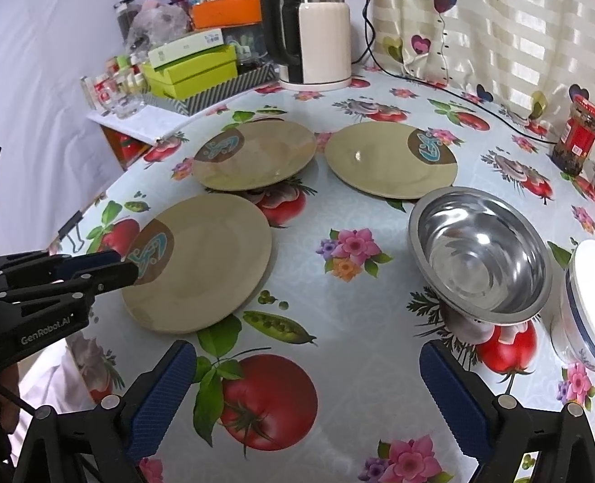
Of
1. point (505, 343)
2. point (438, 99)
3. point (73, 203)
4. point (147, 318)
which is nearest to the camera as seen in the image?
point (505, 343)

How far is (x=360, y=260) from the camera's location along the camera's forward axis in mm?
223

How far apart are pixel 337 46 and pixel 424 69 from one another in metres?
0.227

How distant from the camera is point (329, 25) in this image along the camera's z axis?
373 millimetres

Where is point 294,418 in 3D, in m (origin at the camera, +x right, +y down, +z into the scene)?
(-0.002, 0.112, 0.151)

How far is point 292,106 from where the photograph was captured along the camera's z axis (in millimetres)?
425

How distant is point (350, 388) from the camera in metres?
0.161

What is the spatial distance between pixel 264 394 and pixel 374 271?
4.92 inches

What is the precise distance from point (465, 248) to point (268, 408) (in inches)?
8.19

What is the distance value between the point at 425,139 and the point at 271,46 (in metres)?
0.277

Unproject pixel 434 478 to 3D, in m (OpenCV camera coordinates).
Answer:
(0.086, 0.147, 0.111)

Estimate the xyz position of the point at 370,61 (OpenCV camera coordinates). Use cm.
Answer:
(16.8, -43.2, 55.0)

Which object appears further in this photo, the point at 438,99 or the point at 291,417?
the point at 438,99

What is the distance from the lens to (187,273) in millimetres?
229

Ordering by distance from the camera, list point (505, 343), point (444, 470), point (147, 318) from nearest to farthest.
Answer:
1. point (444, 470)
2. point (505, 343)
3. point (147, 318)

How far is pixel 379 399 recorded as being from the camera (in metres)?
0.153

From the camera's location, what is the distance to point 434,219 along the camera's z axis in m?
0.209

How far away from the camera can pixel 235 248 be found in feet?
0.778

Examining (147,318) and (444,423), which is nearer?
(444,423)

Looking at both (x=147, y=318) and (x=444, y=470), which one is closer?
(x=444, y=470)

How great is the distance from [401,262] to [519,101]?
50.9 cm

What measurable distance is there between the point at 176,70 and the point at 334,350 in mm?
537

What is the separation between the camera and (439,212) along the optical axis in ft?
0.692
